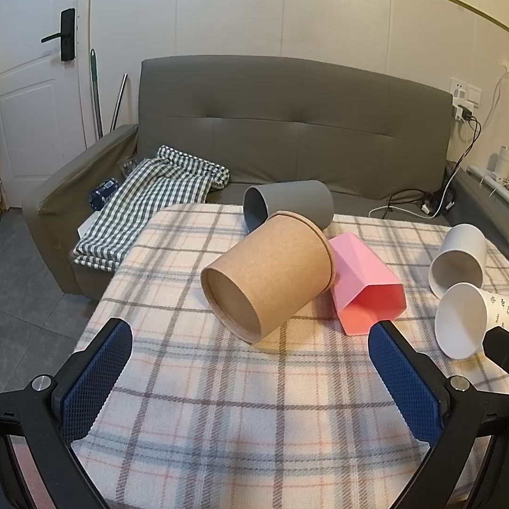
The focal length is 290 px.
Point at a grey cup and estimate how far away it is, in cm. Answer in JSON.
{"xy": [290, 202], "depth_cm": 32.9}
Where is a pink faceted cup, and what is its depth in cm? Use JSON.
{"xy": [362, 289], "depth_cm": 21.6}
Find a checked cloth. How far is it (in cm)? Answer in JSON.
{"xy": [151, 195], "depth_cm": 77.1}
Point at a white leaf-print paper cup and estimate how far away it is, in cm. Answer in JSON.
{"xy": [473, 318], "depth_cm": 20.4}
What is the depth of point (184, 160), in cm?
94.4
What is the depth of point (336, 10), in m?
0.756
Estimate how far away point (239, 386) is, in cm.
20.2
